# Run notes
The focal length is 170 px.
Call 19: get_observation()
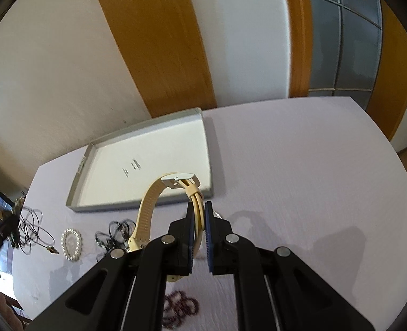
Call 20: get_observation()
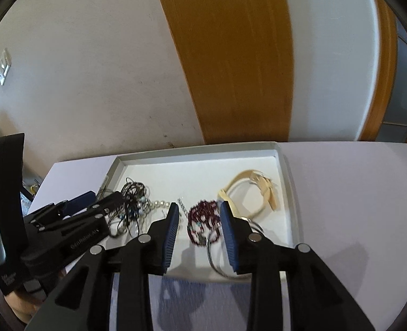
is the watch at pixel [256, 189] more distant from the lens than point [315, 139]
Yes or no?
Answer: no
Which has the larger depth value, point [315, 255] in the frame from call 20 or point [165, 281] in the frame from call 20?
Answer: Depth comparison of point [315, 255] in the frame from call 20 and point [165, 281] in the frame from call 20: the farther is point [165, 281] in the frame from call 20.
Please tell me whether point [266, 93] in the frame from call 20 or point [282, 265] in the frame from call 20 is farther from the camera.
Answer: Of the two, point [266, 93] in the frame from call 20 and point [282, 265] in the frame from call 20, the farther is point [266, 93] in the frame from call 20.
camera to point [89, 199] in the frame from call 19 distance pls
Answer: The depth at point [89, 199] in the frame from call 19 is 10.9 in.
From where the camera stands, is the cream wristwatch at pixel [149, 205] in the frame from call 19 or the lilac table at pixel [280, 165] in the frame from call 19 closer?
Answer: Weighing the cream wristwatch at pixel [149, 205] in the frame from call 19 against the lilac table at pixel [280, 165] in the frame from call 19 for camera distance, the nearer is the cream wristwatch.
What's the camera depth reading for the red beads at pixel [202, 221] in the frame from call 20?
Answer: The photo places the red beads at pixel [202, 221] in the frame from call 20 at a depth of 8.0 in.
